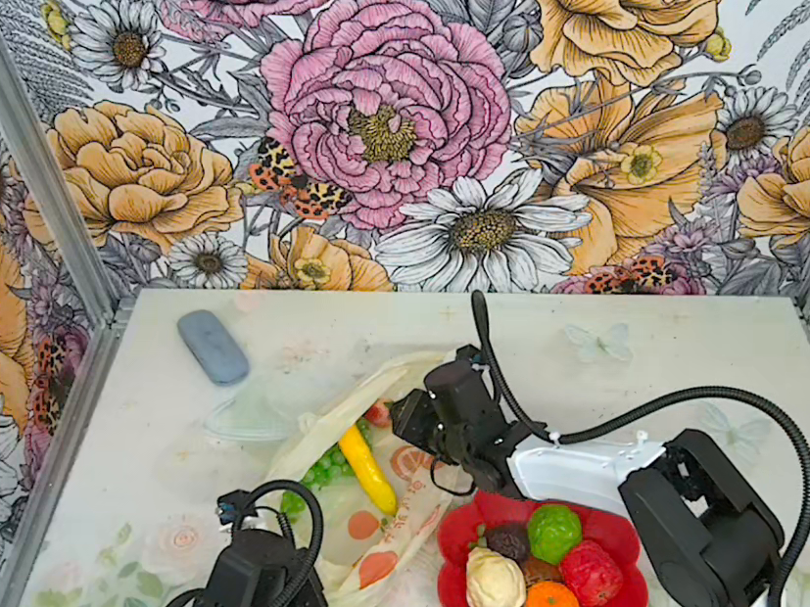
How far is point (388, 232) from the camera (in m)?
1.179
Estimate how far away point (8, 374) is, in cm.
100.9
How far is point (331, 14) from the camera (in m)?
0.921
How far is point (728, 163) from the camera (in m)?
1.086
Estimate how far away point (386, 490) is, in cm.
97.2
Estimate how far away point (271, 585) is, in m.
0.642
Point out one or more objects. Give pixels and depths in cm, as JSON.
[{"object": "blue-grey eraser block", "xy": [211, 346], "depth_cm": 113.6}]
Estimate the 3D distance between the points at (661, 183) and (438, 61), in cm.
38.3
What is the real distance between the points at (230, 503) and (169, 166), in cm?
57.5
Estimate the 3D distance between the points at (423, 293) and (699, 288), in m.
0.474
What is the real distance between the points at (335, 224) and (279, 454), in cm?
42.8
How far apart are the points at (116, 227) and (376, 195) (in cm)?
41.4
